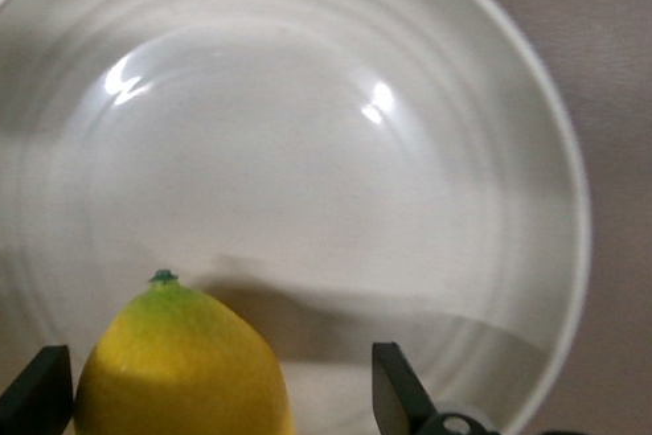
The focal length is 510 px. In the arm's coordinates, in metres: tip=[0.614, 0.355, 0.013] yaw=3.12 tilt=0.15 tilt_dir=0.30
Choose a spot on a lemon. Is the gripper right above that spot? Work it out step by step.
Lemon: at (181, 399)
Where the gripper would land: (223, 351)
Gap right in the picture ≈ -0.002 m
Gap up in the picture ≈ 0.008 m (measured in the arm's xy plane; from this camera angle, the point appears below the landing spot)
Picture right, in the arm's axes = (cos(yaw), sin(yaw)) = (cos(3.12), sin(3.12)) = (-1.000, 0.022)
Picture up, in the arm's axes = (-sin(yaw), cos(yaw)) = (-0.022, -1.000)
Move = gap right × picture right + gap up × picture up = -0.002 × (-1.000, 0.022) + 0.008 × (-0.022, -1.000) = (0.002, -0.008) m
New position = tip + move = (0.614, 0.355) + (0.002, -0.008) = (0.616, 0.347) m
Distance to move = √(0.002² + (-0.008)²) = 0.008 m
Lined up (within 0.02 m)? 0.008 < 0.02, so yes
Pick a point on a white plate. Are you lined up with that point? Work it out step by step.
White plate: at (249, 93)
Where the gripper would land: (223, 351)
Gap right in the picture ≈ 0.009 m
Gap up in the picture ≈ 0.081 m
Picture right, in the arm's axes = (cos(yaw), sin(yaw)) = (cos(3.12), sin(3.12)) = (-1.000, 0.022)
Picture up, in the arm's axes = (-sin(yaw), cos(yaw)) = (-0.022, -1.000)
Move = gap right × picture right + gap up × picture up = 0.009 × (-1.000, 0.022) + 0.081 × (-0.022, -1.000) = (-0.011, -0.081) m
New position = tip + move = (0.614, 0.355) + (-0.011, -0.081) = (0.603, 0.274) m
Distance to move = √((-0.011)² + (-0.081)²) = 0.082 m
Lined up (within 0.02 m)? 0.082 ≥ 0.02, so no
